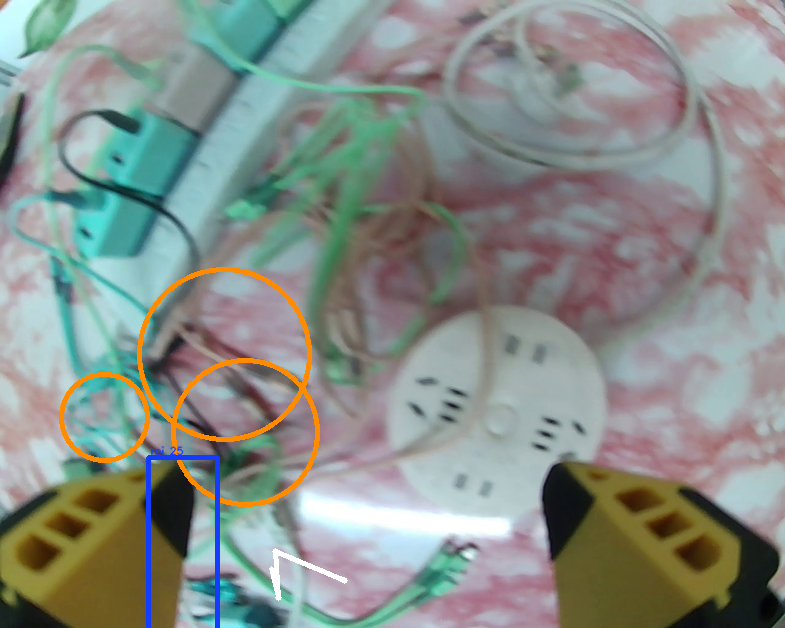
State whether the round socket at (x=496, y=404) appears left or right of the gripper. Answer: Right
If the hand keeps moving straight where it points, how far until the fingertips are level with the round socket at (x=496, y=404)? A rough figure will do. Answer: 71 mm
